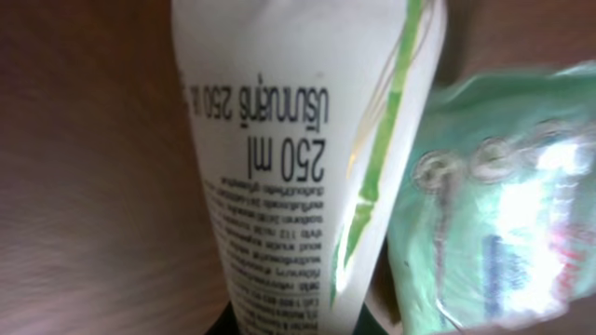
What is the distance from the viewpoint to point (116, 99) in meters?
0.09

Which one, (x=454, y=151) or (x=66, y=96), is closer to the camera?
(x=66, y=96)

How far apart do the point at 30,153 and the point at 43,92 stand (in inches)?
0.71

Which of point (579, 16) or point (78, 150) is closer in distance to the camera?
point (78, 150)

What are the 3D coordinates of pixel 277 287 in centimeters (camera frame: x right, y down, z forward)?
(-0.5, 2.7, 6.9)

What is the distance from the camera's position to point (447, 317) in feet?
0.43

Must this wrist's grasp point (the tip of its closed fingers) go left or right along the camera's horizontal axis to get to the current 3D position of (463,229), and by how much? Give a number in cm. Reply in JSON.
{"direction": "right", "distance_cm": 6.9}

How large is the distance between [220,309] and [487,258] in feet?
0.38

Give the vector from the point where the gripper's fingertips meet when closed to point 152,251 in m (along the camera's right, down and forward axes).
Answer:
(-0.050, -0.005, 0.009)

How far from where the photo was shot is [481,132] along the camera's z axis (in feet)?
0.39

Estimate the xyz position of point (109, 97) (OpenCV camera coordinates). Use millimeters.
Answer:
(-54, -20, 85)

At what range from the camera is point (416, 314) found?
0.14 m

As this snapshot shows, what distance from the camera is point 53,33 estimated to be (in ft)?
0.25

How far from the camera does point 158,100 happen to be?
8.9cm

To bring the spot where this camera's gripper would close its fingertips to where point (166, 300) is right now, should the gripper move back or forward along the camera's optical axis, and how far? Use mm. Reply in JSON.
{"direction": "forward", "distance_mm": 17}

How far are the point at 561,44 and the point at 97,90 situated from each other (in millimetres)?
170

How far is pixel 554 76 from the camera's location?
0.13 metres

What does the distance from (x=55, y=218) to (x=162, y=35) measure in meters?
0.07

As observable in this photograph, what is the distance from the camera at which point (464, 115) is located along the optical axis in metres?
0.12

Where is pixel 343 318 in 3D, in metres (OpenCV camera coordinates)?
(0.009, 0.031, 0.062)

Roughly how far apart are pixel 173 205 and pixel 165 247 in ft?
0.05

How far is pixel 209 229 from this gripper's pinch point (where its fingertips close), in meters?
0.04

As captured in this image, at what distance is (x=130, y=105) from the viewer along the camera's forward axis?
3.44 inches

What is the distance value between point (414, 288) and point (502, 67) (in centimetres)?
9.8

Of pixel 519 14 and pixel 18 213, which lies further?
pixel 519 14
